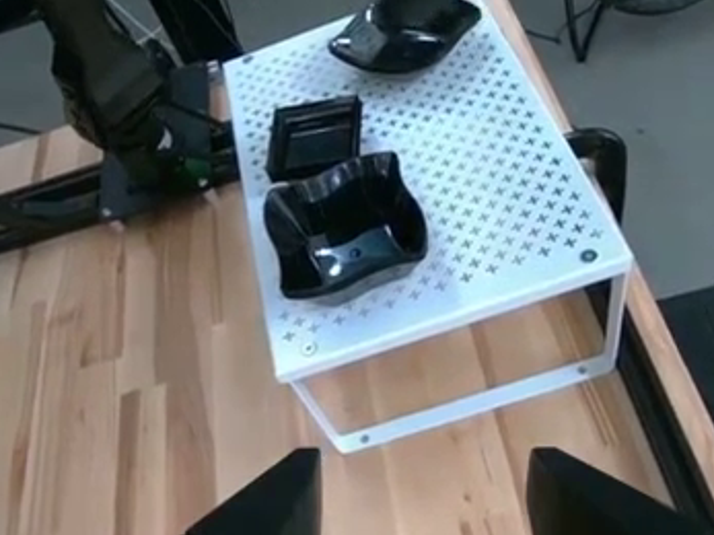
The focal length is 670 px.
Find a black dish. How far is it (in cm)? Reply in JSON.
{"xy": [346, 225], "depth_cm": 42.9}
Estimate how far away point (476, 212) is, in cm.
42.2
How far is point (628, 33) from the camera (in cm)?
189.0
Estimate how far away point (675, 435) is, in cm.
44.5
